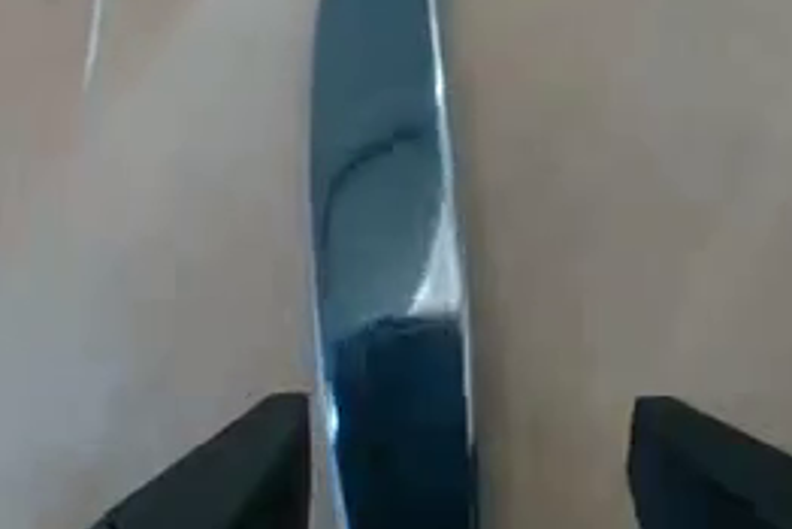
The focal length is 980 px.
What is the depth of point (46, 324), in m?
0.14
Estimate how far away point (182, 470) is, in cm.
8.3
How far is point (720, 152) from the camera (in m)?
0.14
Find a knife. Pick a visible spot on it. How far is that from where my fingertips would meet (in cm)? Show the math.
Where the fingertips would meet: pixel (466, 444), depth ≈ 11.0 cm
Knife: pixel (397, 370), depth ≈ 12.7 cm
Ahead = object depth − fingertip depth = 12.7 − 11.0 = 1.7 cm
Right of the fingertips ≈ -0.7 cm
Down from the fingertips ≈ -0.7 cm
Total distance = √(ahead² + right² + down²) = √(1.7² + (-0.7)² + (-0.7)²) = 2.0 cm
